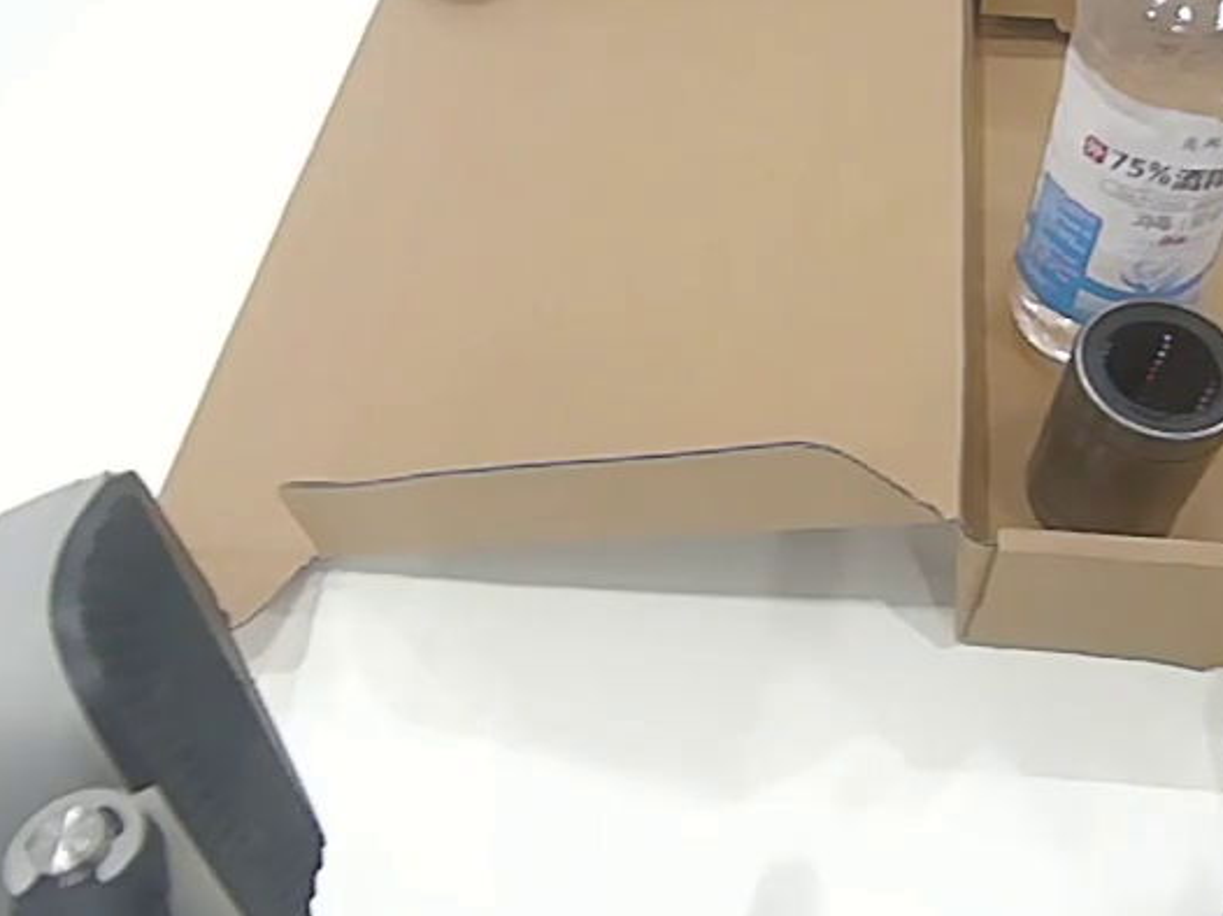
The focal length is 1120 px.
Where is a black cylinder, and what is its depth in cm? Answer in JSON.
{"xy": [1154, 394], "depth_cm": 33.4}
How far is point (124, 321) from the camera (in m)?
0.43
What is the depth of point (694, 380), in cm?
34.6
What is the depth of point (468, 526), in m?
0.31
